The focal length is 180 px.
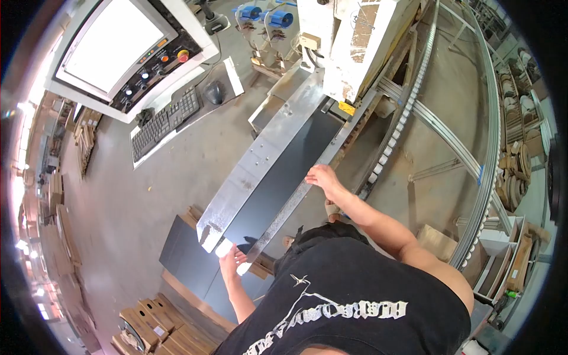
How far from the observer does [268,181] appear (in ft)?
1.99

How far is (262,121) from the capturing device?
1006 mm

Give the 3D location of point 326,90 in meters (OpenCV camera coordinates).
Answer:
(0.136, -0.296, 0.537)

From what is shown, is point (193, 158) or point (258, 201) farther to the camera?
point (193, 158)

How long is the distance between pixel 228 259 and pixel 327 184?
14.37 inches

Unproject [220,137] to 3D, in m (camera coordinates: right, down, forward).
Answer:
(-0.629, -0.417, 1.656)

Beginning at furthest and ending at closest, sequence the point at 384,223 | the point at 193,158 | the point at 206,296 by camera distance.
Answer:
the point at 193,158 > the point at 206,296 > the point at 384,223

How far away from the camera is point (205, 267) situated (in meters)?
1.24

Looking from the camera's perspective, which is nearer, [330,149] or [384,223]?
[384,223]

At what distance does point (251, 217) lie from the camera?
60.3 cm

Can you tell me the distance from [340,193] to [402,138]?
1408 millimetres

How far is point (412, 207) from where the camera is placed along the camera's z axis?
1.32 meters

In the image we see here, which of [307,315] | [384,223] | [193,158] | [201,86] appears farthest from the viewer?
[193,158]

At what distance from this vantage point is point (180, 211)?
5.436 ft

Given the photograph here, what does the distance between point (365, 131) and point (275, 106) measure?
39.52 inches

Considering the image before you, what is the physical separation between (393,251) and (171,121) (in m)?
0.85

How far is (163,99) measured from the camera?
615 mm

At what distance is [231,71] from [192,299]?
73.67 inches

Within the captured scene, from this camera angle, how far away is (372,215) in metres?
0.41

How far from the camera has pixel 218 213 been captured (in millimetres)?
618

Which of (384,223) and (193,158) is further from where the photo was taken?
(193,158)

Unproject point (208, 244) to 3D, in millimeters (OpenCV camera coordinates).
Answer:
(-290, 243, 611)

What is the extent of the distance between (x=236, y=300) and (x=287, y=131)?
1.841ft
